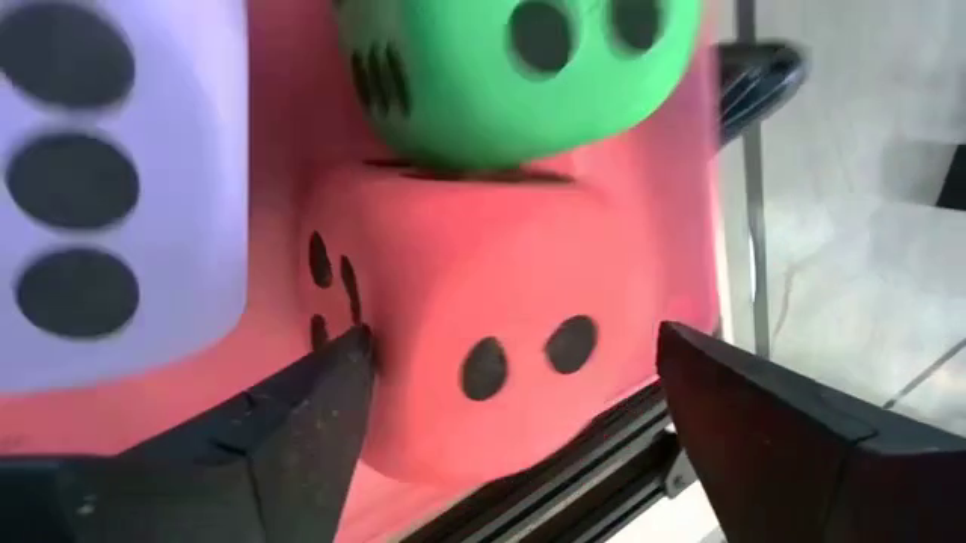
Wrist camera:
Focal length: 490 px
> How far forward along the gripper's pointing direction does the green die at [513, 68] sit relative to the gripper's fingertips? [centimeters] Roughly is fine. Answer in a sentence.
Projected onto the approach axis, the distance from the fingertips to the green die at [513, 68] comes to 2 cm.
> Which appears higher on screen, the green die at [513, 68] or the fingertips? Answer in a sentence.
The green die at [513, 68] is higher in the shot.
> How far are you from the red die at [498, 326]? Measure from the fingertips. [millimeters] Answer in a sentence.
The gap from the gripper tips to the red die at [498, 326] is around 8 mm.
